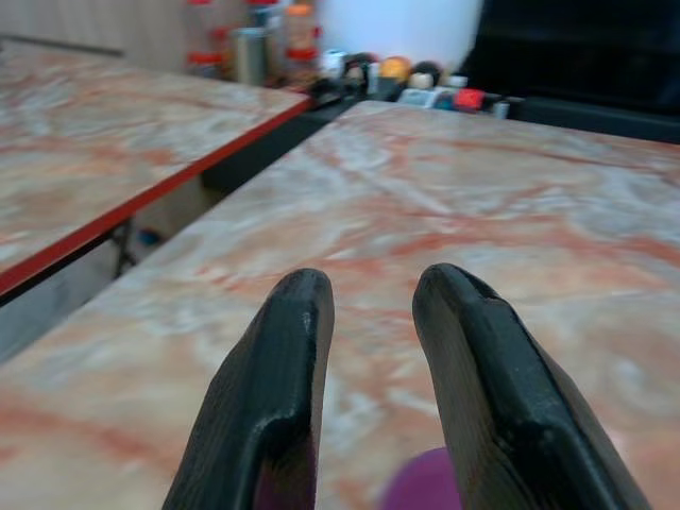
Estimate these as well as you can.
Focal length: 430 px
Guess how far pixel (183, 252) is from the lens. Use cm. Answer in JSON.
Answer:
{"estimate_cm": 42.0}
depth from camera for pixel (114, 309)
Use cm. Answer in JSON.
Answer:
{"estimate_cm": 35.3}
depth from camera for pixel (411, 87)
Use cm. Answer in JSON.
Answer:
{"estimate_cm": 130.0}
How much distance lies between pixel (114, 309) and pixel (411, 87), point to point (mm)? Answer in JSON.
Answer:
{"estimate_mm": 1163}
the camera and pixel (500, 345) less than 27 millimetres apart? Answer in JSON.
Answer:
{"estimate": false}
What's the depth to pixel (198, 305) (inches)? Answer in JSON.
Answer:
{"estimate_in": 14.1}
